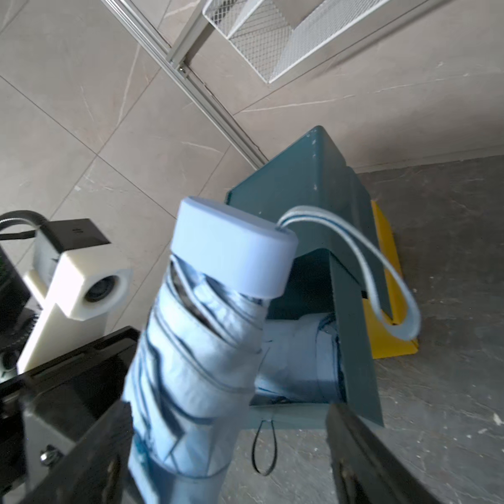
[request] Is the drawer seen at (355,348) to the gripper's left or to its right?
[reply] Right.
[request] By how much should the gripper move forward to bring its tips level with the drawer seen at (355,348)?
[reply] 11.1 centimetres.
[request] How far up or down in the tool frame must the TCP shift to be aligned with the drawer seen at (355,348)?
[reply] Down by 7.9 centimetres.
